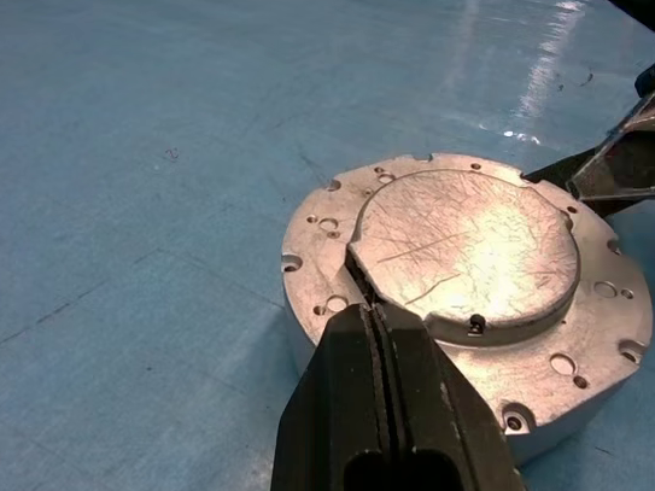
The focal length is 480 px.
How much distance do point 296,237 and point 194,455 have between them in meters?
0.061

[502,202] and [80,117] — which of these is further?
[80,117]

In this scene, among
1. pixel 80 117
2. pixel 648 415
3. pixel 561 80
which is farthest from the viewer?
pixel 561 80

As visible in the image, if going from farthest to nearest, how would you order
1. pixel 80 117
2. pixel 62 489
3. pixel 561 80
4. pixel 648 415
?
pixel 561 80 > pixel 80 117 > pixel 648 415 > pixel 62 489

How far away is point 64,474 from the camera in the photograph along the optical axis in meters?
0.112

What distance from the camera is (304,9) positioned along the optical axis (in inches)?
14.78

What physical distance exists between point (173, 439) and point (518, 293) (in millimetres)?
93

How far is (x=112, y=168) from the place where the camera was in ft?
0.666

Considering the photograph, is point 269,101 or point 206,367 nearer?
point 206,367

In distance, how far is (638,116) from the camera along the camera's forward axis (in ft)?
0.462

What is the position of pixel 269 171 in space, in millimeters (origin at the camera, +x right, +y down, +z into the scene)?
(-25, -32, 210)

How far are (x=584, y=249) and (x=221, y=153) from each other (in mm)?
155

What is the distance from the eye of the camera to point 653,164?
0.140 metres

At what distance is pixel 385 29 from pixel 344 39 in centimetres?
4.2

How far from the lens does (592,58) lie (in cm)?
35.9

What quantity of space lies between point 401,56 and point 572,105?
4.52 inches

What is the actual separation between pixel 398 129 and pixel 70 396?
0.192 m

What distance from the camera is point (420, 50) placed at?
1.110 ft

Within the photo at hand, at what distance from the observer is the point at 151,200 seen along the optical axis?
0.189 metres

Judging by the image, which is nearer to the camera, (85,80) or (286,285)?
(286,285)

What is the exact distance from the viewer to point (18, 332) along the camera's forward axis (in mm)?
139

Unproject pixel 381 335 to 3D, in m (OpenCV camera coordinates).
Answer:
(0.010, 0.017, 0.086)

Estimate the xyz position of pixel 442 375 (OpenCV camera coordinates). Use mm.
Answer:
(18, 20, 72)
